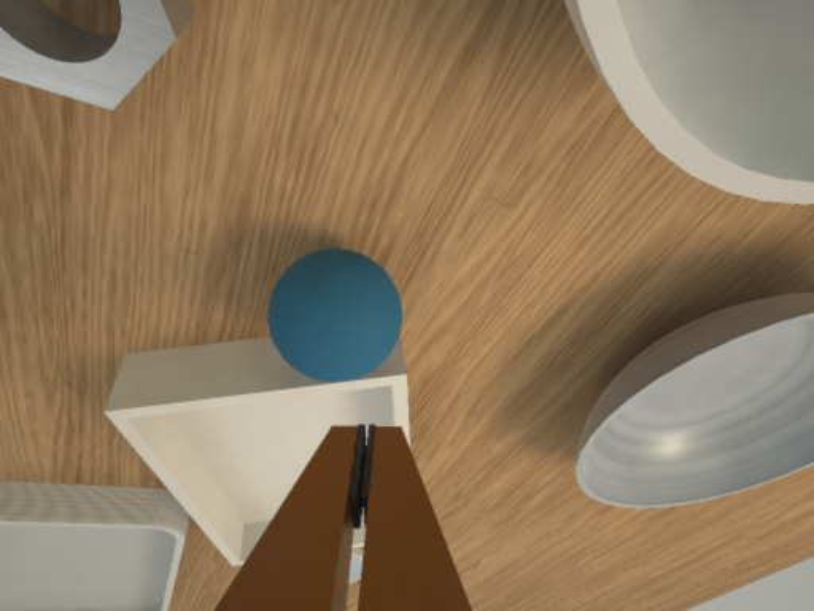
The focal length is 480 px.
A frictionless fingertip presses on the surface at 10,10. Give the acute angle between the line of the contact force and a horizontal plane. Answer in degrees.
0

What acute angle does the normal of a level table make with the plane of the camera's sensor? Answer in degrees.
46

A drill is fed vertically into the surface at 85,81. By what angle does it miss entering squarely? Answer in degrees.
0

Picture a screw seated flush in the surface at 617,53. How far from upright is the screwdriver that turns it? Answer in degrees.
0

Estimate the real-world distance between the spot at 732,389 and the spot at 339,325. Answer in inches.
9

